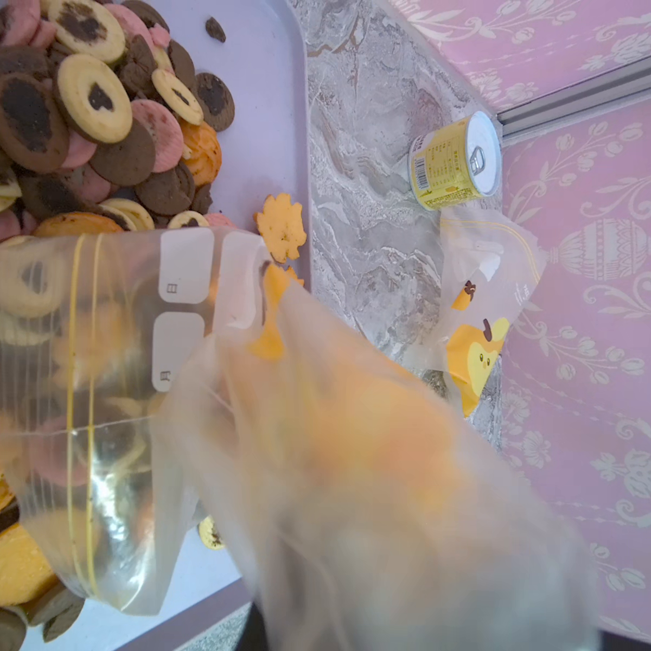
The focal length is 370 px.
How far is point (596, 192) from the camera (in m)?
0.521
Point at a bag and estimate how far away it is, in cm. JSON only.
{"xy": [493, 254], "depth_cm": 37.5}
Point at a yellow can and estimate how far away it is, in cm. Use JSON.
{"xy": [457, 157], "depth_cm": 34.1}
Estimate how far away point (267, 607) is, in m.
0.064
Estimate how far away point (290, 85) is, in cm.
26.8
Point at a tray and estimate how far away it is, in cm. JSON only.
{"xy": [261, 57], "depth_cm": 25.2}
